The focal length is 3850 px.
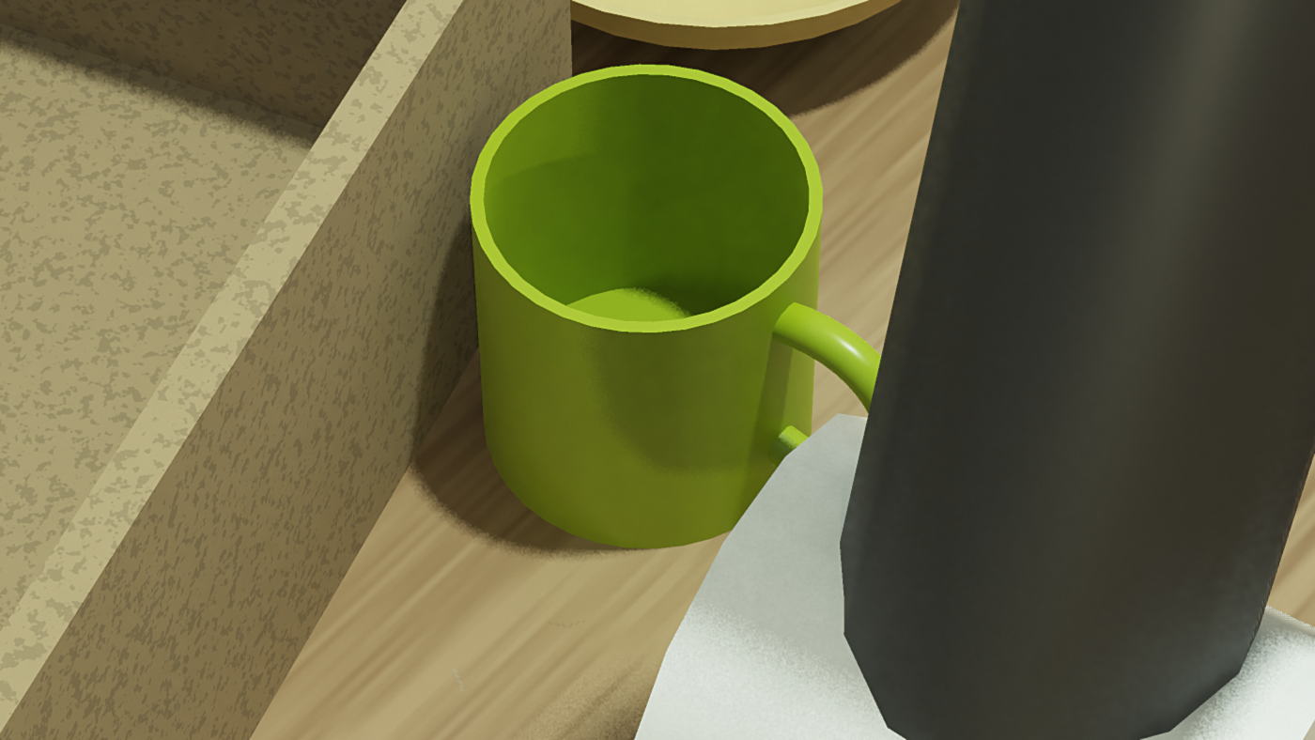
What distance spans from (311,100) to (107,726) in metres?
0.238

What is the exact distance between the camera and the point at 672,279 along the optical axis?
0.946m

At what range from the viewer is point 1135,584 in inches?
24.84

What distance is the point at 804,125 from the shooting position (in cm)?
98.8

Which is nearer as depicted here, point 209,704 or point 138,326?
point 209,704

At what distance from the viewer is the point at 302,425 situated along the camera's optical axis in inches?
33.06

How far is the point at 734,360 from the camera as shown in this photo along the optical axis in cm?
85.8

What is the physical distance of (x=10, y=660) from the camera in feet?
2.436

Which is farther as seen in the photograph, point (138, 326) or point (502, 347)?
point (138, 326)

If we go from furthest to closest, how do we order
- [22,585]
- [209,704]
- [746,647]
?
1. [22,585]
2. [209,704]
3. [746,647]

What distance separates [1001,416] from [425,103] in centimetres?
26.2

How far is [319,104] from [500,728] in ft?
0.612

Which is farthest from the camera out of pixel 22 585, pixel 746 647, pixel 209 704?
pixel 22 585

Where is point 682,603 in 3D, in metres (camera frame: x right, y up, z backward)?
(0.006, -0.054, -0.896)

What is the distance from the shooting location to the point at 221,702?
847 mm

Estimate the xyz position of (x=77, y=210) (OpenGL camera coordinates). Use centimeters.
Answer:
(-14.5, 4.0, -96.6)

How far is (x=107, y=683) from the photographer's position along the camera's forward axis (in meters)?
0.778

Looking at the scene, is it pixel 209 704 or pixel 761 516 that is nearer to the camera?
pixel 761 516

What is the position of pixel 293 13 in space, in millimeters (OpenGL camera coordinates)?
(-90, 88, -952)

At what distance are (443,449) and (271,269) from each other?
0.429ft

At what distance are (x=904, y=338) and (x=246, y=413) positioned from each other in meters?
0.209

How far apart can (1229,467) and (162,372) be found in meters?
0.380

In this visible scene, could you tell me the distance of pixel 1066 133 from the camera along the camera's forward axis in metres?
0.585
